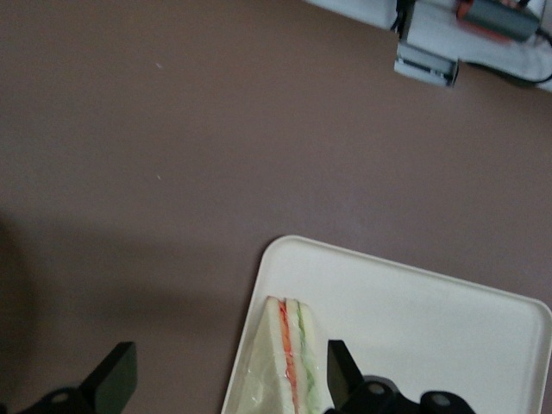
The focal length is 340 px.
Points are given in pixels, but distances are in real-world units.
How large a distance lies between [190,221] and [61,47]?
0.724 feet

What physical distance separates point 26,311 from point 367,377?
0.362 metres

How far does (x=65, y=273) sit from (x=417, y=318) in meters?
0.386

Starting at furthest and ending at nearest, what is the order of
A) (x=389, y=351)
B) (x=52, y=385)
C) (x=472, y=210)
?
(x=472, y=210) > (x=389, y=351) > (x=52, y=385)

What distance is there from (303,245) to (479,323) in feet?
0.788

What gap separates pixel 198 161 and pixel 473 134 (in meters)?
0.339

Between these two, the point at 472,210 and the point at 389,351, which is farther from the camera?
the point at 472,210

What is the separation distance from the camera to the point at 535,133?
43.3 centimetres

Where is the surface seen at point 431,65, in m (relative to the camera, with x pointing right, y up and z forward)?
(0.191, 0.182, 0.413)

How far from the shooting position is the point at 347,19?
0.398 meters

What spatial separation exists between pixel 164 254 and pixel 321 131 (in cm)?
22.0

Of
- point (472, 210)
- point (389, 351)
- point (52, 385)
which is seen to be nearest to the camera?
point (52, 385)

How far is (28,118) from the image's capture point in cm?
33.3

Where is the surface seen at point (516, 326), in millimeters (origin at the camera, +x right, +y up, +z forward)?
(295, -143, 412)

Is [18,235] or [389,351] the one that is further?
[389,351]

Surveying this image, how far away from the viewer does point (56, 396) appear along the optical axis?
0.329 ft

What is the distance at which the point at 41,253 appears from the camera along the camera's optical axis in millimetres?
329

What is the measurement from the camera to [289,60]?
38.3 centimetres

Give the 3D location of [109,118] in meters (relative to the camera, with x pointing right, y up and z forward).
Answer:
(-0.176, 0.096, 0.346)

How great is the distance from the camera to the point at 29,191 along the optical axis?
12.98 inches

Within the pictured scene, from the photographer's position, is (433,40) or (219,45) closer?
(219,45)

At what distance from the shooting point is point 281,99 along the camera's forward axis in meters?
0.379

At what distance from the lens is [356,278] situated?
380mm
